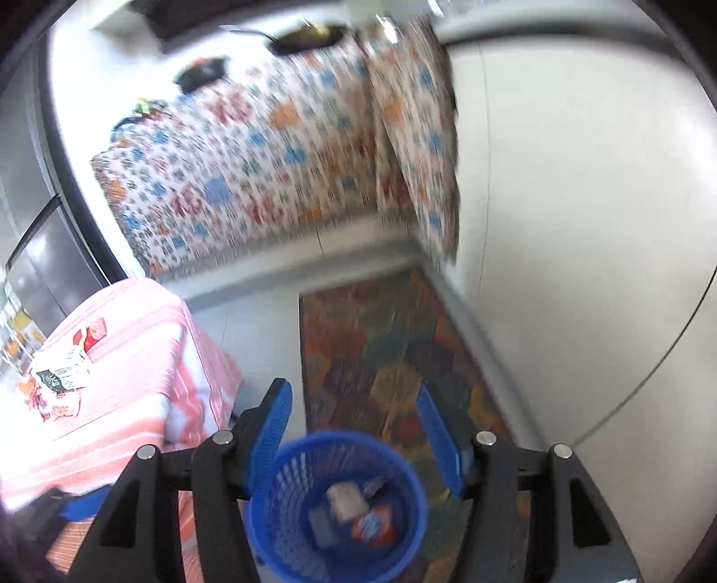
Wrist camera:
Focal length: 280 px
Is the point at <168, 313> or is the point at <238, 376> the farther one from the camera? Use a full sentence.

For the point at <168, 313> versus the point at <238, 376>, the deeper object is the point at <238, 376>.

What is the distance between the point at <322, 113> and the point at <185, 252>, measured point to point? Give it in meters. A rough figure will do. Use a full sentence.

The vector from the point at <322, 113> to the point at <185, 252> has a length of 0.61 m.

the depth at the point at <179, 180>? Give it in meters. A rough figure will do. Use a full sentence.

The point at <179, 180> sits 0.61 m from the camera.

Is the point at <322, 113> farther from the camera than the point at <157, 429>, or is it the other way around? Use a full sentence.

Comparing the point at <157, 429> and the point at <322, 113>, the more distant object is the point at <322, 113>.

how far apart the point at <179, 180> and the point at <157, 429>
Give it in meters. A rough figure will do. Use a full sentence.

The point at <179, 180> and the point at <157, 429> sit about 0.73 m from each other.

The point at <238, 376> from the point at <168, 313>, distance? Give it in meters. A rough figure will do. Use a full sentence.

Measured in 3D, the distance from the point at <238, 376> to the point at <168, 313> is 0.40 m.

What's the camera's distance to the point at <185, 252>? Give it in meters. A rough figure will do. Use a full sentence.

Seen from the camera, the point at <185, 252> lies at a depth of 0.77 m.

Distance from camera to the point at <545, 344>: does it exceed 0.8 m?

no

